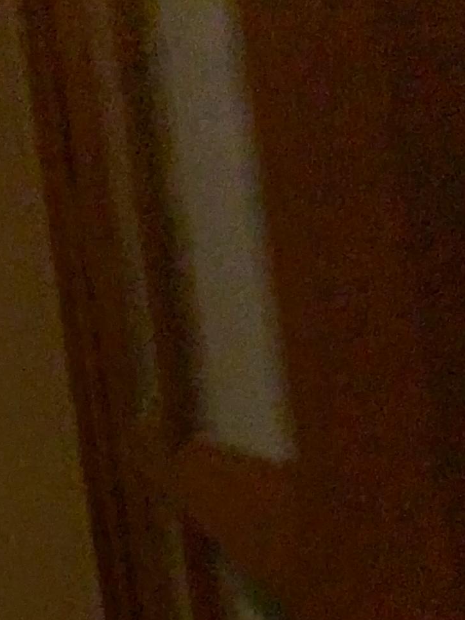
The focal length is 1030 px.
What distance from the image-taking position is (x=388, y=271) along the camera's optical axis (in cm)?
24

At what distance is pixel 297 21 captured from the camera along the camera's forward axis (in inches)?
8.3

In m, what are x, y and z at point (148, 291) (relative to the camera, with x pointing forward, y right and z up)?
(0.93, -0.08, 0.02)

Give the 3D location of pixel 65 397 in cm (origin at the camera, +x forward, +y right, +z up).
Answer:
(131, -21, -11)

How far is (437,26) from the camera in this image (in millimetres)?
256

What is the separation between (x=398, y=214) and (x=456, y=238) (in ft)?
0.08

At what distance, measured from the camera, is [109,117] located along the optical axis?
914mm

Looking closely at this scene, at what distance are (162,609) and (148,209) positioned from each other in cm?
44

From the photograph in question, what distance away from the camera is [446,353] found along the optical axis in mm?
261

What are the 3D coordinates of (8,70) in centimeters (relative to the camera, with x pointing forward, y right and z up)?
(134, -29, 31)

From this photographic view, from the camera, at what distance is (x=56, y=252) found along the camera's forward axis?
1106 mm

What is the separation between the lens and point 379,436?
0.25 metres

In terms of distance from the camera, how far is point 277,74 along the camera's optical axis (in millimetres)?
218

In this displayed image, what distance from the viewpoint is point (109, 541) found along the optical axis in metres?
1.13
